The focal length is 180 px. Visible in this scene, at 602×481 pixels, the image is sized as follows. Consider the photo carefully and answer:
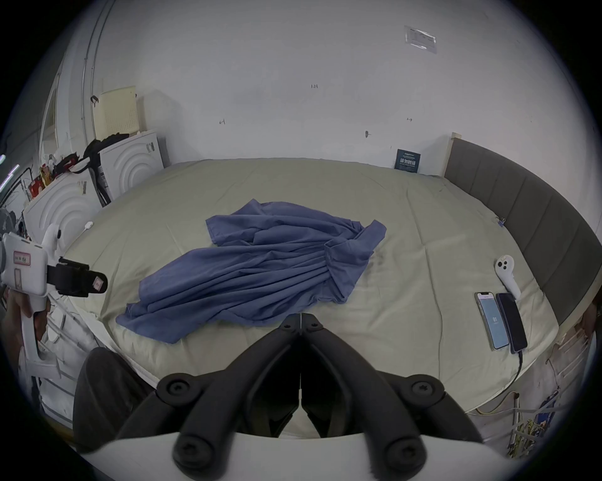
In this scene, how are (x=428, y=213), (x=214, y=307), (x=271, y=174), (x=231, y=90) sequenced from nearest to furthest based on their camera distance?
(x=214, y=307) < (x=428, y=213) < (x=271, y=174) < (x=231, y=90)

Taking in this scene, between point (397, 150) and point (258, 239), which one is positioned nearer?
point (258, 239)

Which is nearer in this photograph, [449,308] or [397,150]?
[449,308]

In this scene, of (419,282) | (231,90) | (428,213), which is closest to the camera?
(419,282)

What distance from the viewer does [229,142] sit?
1.11m

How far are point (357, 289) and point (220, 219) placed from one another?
1.153 ft

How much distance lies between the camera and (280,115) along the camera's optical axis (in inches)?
37.89

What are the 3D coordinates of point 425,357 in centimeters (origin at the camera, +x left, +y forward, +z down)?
(-19.3, 19.2, 18.1)

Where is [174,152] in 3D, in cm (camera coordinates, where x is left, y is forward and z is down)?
(112.7, 119.6, -78.6)

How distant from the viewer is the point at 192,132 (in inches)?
42.51

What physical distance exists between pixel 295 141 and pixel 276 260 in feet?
3.35

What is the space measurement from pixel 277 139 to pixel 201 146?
641 millimetres

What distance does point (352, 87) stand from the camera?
78.2 cm

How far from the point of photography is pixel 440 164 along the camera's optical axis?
0.94 meters

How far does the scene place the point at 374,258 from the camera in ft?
1.17

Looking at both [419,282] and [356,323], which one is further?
[419,282]

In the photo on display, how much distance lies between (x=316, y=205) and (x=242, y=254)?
287 mm

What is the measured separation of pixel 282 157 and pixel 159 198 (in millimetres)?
734

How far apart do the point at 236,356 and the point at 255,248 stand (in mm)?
189

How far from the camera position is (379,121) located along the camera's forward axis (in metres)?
0.89

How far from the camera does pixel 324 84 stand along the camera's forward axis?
80.0 centimetres

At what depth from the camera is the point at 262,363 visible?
0.06 metres

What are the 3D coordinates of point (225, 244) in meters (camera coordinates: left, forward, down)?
(0.163, 0.360, 0.008)
